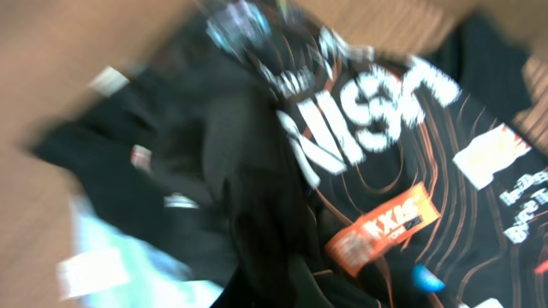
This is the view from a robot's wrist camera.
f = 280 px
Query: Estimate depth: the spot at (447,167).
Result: 17.7 cm from the camera.
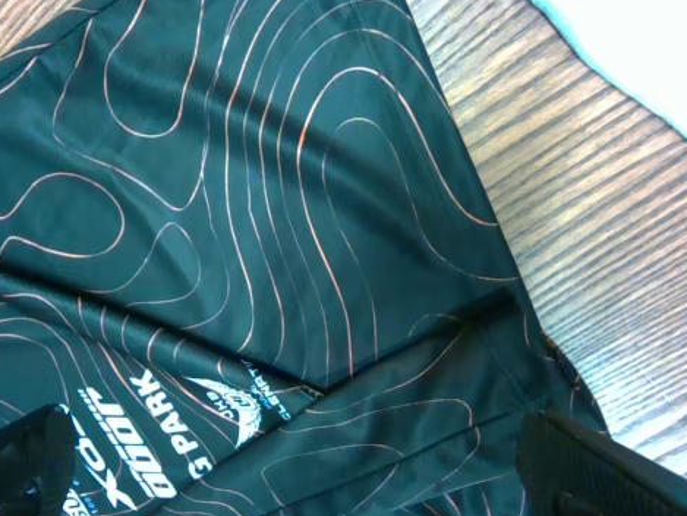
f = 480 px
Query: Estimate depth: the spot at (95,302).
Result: 22.5 cm from the camera.
